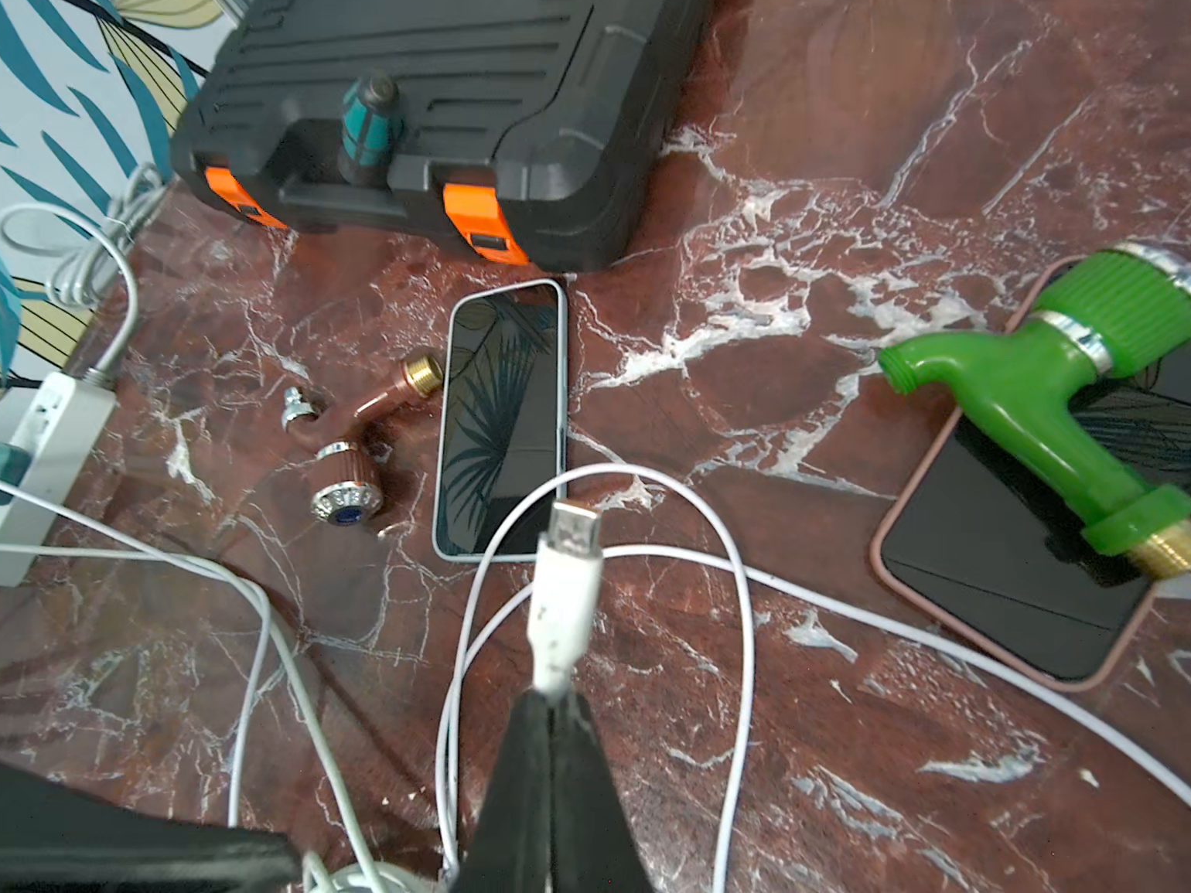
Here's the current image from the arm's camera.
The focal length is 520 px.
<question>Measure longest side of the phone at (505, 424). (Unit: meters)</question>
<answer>0.135</answer>
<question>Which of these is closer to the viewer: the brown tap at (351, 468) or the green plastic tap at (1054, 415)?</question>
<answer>green plastic tap</answer>
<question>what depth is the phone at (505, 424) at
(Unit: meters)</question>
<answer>0.289</answer>
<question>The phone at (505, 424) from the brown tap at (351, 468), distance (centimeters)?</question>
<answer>8.8</answer>
